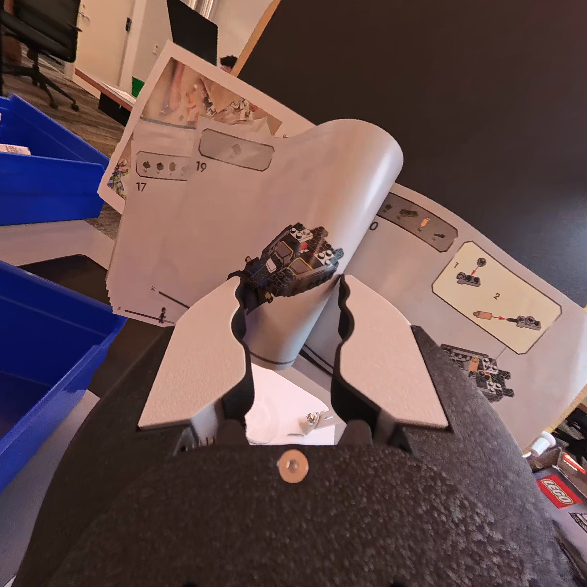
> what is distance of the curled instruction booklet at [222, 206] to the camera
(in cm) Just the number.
15.7
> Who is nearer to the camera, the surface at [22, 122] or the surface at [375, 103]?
surface at [375, 103]
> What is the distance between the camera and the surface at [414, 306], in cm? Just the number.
15.8
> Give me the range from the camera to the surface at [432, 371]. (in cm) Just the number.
7.4
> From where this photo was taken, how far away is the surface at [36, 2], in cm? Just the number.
238.7
